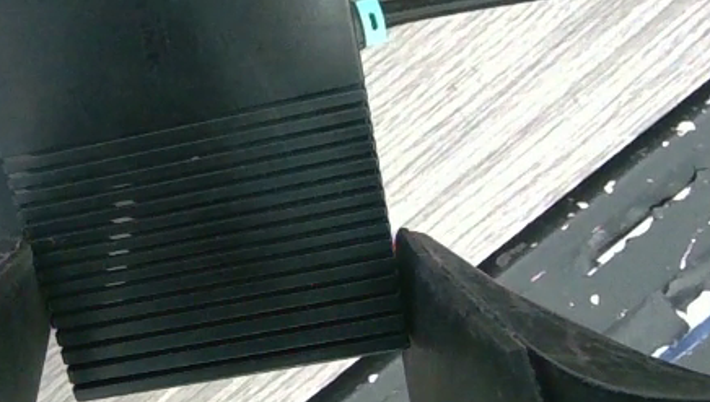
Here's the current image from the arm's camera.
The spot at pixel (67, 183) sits 118 millimeters from the camera.
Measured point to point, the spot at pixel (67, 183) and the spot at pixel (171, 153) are 19 millimeters apart.
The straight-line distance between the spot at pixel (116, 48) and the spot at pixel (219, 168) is 27 millimeters.
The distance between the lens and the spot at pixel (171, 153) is 120 millimeters.
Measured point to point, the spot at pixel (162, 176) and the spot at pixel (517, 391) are 67 millimeters apart.
